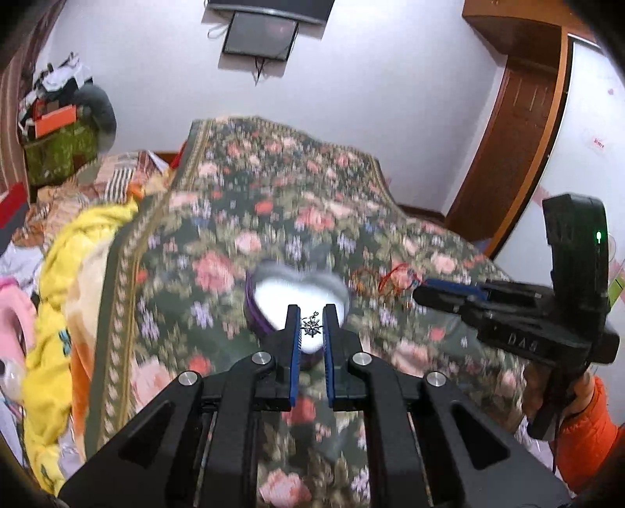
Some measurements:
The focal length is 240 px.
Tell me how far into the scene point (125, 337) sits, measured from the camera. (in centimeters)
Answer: Estimated at 17.7 centimeters.
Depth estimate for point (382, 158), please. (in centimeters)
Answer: Maybe 176.5 centimeters.
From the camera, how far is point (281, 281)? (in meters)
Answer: Roughly 0.239 meters from the viewpoint.
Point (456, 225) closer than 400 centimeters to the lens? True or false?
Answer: true
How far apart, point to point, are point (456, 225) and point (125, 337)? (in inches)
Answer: Estimated: 98.7 inches.
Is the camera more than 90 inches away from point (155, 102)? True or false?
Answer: false
